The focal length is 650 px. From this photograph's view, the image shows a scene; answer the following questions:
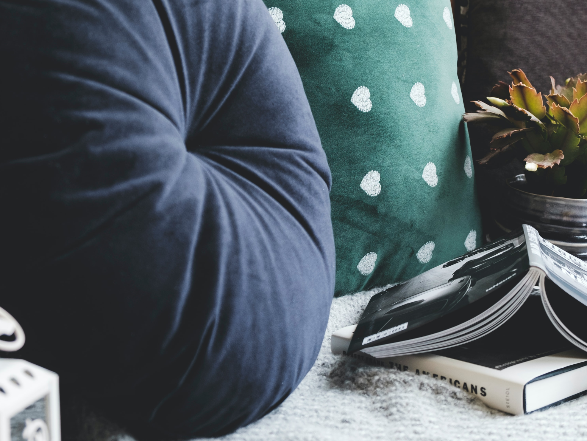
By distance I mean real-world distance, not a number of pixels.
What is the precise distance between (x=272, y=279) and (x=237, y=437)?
4.7 inches

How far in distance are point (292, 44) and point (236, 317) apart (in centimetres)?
40

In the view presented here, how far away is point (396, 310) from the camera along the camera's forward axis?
0.63 metres

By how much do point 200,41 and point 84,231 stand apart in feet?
0.63

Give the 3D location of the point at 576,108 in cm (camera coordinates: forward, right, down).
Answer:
(77, 35, -14)

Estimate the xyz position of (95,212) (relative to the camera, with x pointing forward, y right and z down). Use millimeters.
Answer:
(401, -116, -6)

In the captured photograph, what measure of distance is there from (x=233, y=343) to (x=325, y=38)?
0.43 meters

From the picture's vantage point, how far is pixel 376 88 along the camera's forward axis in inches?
30.1

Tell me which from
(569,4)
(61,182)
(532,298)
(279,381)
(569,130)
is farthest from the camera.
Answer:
(569,4)

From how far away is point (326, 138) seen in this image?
0.75 m

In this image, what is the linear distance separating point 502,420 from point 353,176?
337 millimetres

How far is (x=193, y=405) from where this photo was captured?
1.49 feet

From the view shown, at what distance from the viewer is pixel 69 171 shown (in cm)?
40

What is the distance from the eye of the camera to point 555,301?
0.55 metres

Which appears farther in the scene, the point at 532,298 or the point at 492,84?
the point at 492,84

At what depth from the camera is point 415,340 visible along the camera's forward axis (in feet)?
1.90

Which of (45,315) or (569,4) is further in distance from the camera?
(569,4)

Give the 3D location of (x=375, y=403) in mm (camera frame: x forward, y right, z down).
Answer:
(553, 69, 154)

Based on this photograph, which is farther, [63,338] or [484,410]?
[484,410]

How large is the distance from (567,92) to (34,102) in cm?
66

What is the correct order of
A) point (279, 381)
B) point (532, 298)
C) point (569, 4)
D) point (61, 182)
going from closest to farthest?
point (61, 182) → point (279, 381) → point (532, 298) → point (569, 4)

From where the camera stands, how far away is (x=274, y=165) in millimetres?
535

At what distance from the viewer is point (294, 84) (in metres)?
0.59
